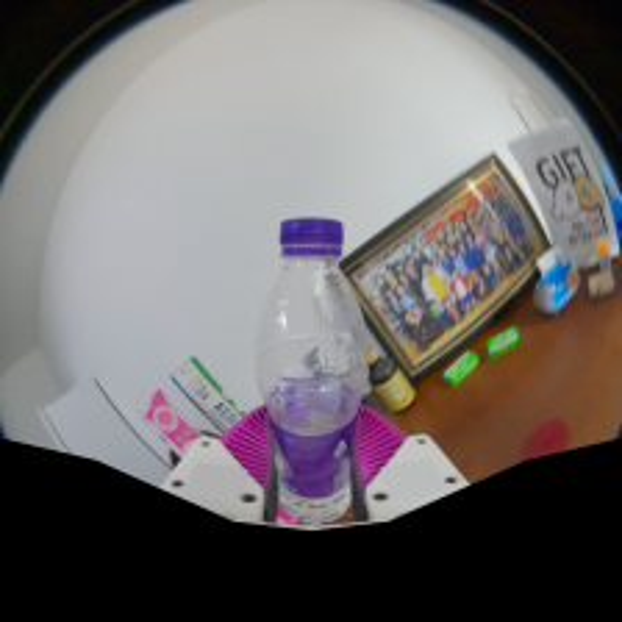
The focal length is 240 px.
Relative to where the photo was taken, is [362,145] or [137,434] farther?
[137,434]

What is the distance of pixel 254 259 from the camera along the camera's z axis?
0.607 metres

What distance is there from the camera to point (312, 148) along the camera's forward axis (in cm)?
52.1

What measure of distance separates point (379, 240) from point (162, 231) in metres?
0.619

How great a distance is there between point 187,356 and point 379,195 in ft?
2.419

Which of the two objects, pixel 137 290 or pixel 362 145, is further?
pixel 137 290

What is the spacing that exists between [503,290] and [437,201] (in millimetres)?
279

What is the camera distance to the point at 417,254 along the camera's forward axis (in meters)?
0.511

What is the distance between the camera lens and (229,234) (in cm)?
59.6

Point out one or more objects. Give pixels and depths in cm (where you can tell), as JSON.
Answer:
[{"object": "white box", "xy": [565, 190]}, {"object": "bottle", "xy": [312, 376]}, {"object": "brown table", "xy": [515, 417]}, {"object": "pale wall", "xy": [167, 195], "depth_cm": 57.8}, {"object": "white paper", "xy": [95, 420]}]

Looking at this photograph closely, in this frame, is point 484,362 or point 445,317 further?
point 445,317

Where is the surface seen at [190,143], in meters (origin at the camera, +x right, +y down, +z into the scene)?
(-0.371, -0.505, 0.528)

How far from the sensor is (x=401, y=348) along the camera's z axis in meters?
0.545

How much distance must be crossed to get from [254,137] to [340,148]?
236mm

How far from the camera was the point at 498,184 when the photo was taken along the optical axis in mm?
426

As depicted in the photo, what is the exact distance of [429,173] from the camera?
500 mm

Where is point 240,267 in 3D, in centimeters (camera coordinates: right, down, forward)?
(-19.1, -11.0, 61.5)

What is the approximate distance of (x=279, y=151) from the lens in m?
0.529
